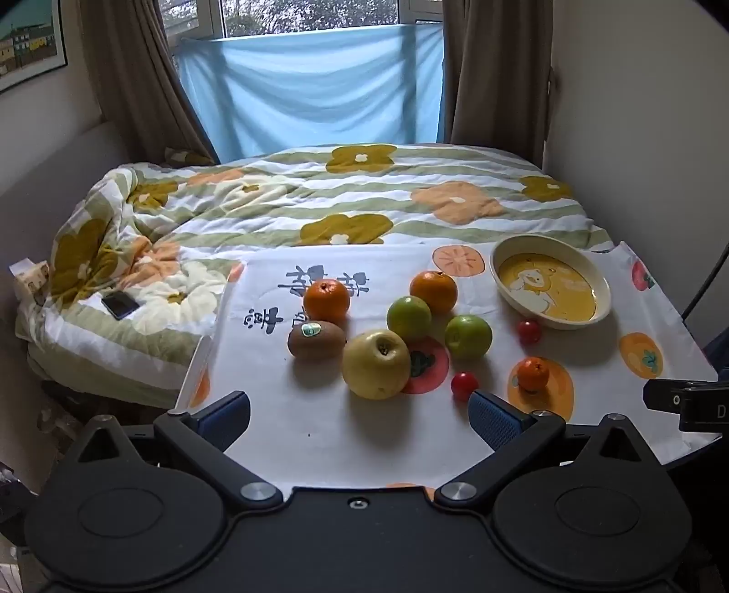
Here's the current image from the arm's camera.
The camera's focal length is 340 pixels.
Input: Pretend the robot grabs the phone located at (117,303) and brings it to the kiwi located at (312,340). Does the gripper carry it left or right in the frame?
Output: right
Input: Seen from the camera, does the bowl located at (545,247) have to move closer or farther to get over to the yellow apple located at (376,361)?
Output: closer
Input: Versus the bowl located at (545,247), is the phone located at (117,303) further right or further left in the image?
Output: left
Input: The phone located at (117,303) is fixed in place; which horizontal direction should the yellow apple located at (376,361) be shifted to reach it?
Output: left
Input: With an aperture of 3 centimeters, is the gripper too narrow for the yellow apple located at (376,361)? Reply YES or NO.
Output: YES
